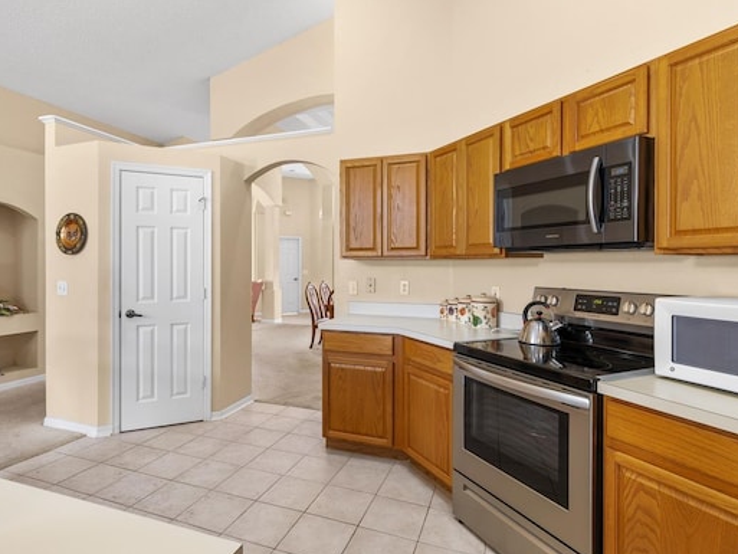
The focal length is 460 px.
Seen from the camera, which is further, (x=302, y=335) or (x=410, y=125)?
(x=302, y=335)

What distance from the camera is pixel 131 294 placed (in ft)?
11.5

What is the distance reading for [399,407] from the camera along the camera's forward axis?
299cm

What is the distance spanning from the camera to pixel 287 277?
11.9 meters

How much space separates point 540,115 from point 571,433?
1568mm

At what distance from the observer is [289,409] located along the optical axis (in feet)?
13.8

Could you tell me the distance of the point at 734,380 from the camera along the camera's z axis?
1521mm

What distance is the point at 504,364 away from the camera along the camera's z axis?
2080mm

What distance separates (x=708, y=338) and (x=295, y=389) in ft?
12.9

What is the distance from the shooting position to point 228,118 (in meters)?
5.67

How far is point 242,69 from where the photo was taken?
5603mm

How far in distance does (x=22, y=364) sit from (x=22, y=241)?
144 cm

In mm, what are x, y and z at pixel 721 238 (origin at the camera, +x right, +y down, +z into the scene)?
(1246, -139, 1696)

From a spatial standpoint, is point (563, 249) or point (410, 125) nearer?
point (563, 249)

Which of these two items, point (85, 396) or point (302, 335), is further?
point (302, 335)

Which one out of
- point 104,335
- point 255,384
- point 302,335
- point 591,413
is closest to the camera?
point 591,413

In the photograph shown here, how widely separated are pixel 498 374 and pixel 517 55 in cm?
211

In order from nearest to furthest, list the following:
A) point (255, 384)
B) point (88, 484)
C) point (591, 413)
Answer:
1. point (591, 413)
2. point (88, 484)
3. point (255, 384)

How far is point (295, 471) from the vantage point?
9.63 ft

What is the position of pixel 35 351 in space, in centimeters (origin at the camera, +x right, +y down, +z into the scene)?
(-383, 86, 503)

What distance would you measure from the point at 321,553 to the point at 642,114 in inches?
92.8

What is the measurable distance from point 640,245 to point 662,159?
1.18 ft

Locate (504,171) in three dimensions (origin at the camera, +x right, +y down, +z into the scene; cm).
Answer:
(76, -60, 262)
